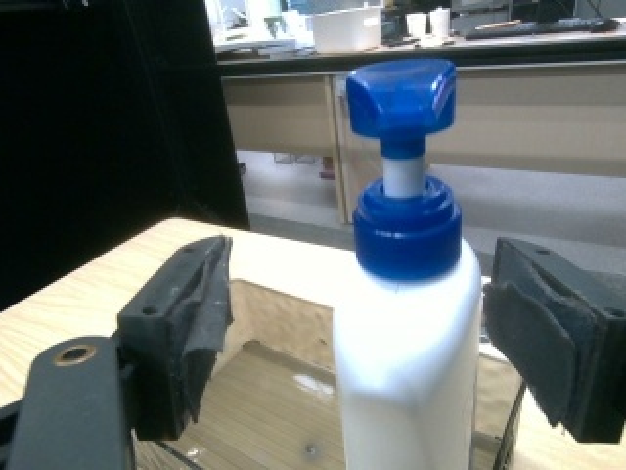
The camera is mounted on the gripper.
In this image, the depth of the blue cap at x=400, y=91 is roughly 10 cm.
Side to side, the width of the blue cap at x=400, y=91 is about 3 cm.
